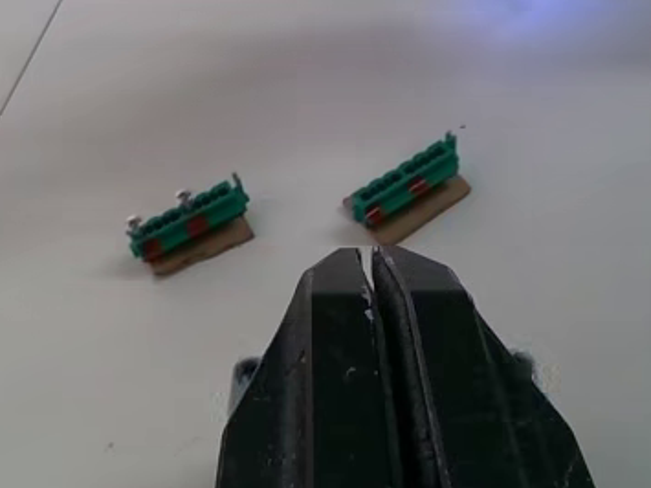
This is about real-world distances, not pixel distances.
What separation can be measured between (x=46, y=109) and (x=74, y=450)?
17.8 centimetres

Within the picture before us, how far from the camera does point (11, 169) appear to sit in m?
0.325

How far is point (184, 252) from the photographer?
0.283m

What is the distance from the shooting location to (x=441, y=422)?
0.208 ft

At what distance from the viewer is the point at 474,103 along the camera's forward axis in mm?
316

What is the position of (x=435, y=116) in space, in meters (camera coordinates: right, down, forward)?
(0.047, -0.055, 0.314)

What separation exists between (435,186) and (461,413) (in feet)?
0.749

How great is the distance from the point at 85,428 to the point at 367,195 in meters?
0.130

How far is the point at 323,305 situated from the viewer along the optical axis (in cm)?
7.5

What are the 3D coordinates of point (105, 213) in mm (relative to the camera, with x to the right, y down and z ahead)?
(-93, -13, 303)

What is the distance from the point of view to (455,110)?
315mm

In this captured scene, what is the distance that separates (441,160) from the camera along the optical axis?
279 mm

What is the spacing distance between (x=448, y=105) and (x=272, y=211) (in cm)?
9.2

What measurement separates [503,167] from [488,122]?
0.087ft

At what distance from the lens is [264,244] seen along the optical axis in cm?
28.4

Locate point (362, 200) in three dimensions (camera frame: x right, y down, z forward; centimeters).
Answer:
(1.3, -1.7, 27.1)

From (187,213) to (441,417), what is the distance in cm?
22.5

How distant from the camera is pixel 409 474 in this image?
64mm
